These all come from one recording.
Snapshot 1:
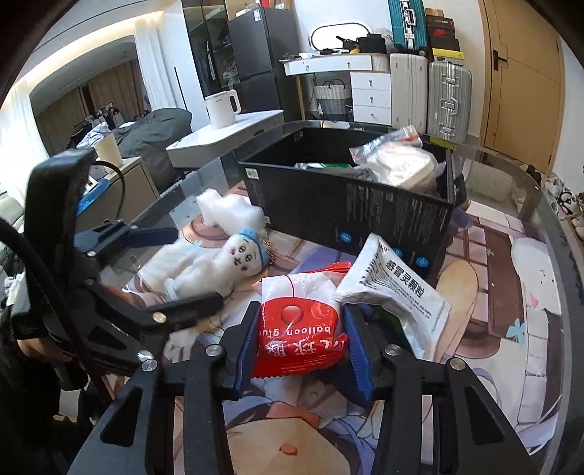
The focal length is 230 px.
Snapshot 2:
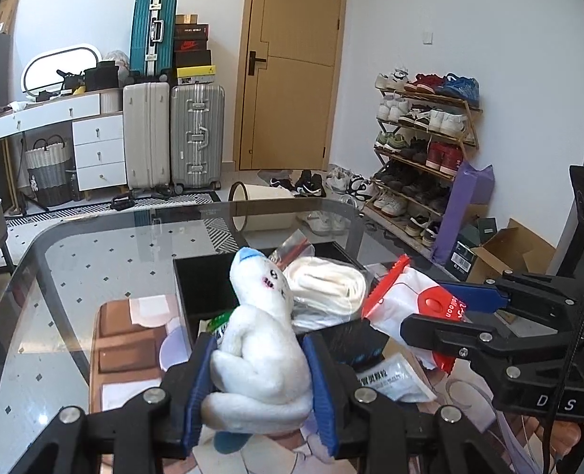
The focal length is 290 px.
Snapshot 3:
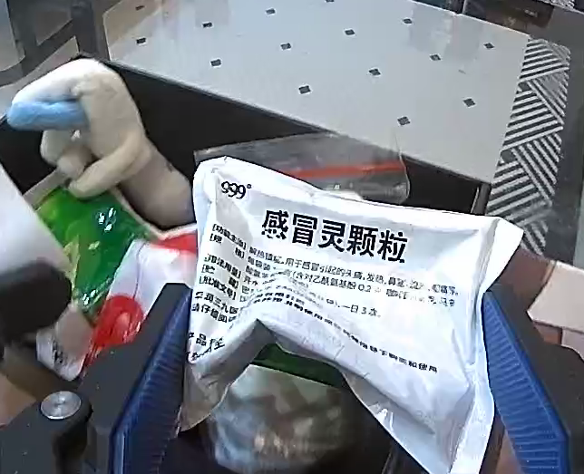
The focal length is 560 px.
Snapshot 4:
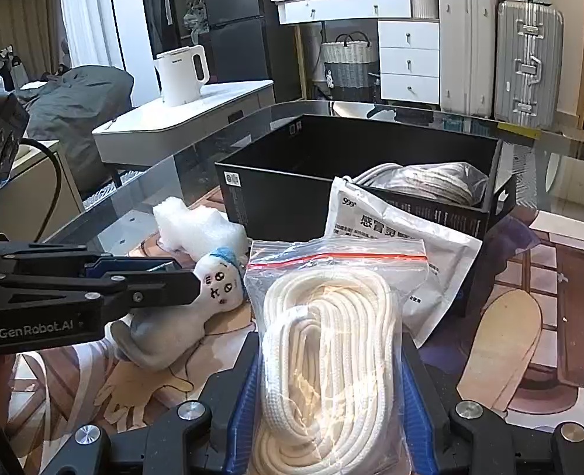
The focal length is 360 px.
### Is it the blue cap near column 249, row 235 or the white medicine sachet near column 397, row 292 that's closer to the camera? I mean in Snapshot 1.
The white medicine sachet

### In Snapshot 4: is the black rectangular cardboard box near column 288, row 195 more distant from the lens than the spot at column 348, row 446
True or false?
True

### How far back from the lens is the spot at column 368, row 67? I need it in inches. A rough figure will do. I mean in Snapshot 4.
76 inches

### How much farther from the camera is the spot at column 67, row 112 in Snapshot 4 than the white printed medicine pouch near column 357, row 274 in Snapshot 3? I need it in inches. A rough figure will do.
53 inches

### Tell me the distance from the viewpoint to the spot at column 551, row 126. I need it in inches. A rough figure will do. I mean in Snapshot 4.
56 inches

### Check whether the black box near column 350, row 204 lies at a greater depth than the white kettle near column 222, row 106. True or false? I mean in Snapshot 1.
False

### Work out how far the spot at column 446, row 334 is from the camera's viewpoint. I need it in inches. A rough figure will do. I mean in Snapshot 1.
5 inches

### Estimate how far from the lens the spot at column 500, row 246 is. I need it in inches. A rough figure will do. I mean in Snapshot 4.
10 inches

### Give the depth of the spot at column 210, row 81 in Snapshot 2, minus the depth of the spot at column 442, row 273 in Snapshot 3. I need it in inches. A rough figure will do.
62 inches

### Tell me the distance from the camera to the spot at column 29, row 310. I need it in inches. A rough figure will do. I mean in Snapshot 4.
4 inches

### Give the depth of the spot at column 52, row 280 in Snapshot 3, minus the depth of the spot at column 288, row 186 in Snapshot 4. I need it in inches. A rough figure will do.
-4 inches

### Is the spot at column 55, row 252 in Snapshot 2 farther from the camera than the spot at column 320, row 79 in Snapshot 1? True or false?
False

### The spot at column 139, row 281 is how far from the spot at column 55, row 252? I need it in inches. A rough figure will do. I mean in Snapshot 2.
8 inches

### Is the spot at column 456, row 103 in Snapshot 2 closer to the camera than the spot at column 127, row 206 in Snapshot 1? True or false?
False

